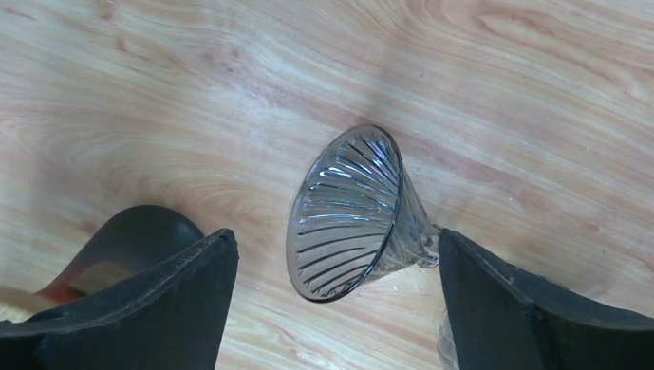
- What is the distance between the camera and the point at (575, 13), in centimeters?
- The point at (575, 13) sits about 24.6 centimeters away.
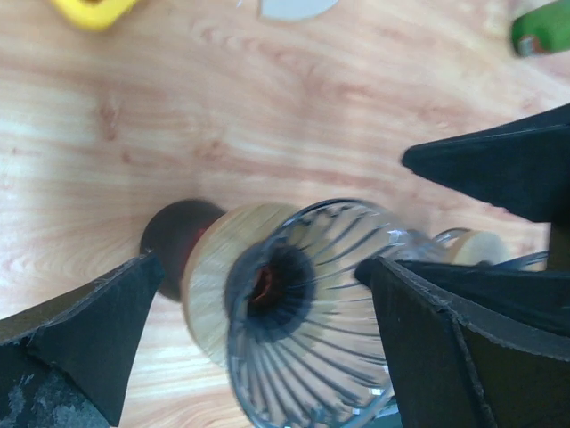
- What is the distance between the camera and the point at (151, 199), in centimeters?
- The point at (151, 199) sits about 31.6 centimeters away.
